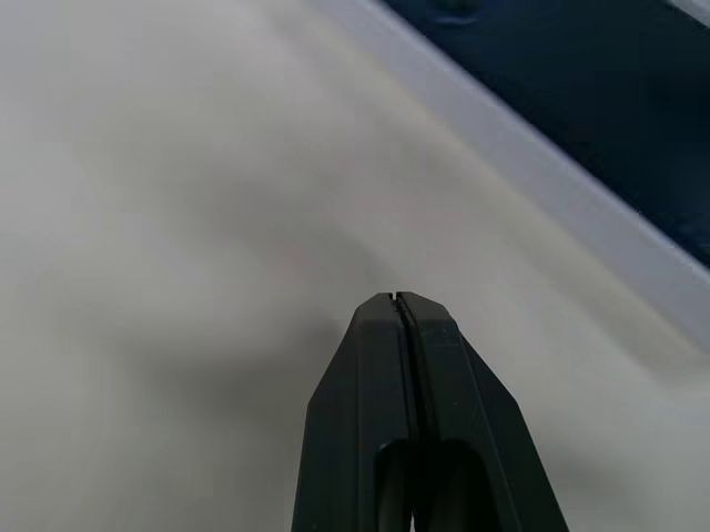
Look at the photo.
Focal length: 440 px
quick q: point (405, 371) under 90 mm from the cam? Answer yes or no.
Yes
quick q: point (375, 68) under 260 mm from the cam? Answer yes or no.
Yes
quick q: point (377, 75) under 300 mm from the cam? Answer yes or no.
Yes
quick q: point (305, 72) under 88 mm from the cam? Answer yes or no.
No
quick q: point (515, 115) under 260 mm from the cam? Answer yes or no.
Yes
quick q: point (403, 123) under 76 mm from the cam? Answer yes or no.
No
